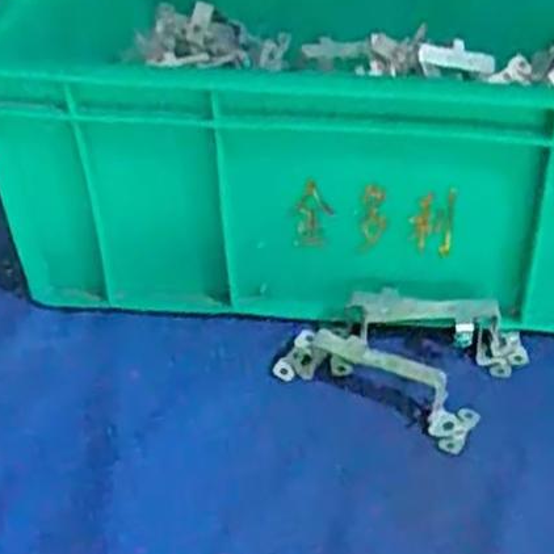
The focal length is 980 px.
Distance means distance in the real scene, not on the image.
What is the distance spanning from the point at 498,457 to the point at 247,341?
14.8 centimetres

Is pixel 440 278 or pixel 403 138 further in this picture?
pixel 440 278

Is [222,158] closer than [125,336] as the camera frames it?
Yes

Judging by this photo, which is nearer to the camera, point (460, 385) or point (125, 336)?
point (460, 385)

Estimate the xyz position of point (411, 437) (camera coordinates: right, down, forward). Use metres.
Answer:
(0.065, 0.078, 0.471)

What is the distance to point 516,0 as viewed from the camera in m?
0.823

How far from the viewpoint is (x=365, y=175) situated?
0.486 meters

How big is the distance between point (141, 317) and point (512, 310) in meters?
0.203

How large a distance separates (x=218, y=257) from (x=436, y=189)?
0.124 meters

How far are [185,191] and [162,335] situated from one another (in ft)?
0.279

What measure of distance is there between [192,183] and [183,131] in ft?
0.114

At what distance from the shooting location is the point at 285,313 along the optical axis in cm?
55.0

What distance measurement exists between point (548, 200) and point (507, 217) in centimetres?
2.3

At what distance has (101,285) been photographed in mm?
557

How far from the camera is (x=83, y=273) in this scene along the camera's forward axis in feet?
1.804

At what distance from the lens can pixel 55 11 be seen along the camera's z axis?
63.2 centimetres

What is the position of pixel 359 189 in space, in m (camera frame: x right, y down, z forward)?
(0.041, -0.043, 0.494)

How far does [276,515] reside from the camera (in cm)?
50.3

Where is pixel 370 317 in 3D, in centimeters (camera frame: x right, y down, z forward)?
(4.9, 2.1, 50.7)

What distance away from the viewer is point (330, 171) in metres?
0.486

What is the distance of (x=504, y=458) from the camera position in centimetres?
46.9
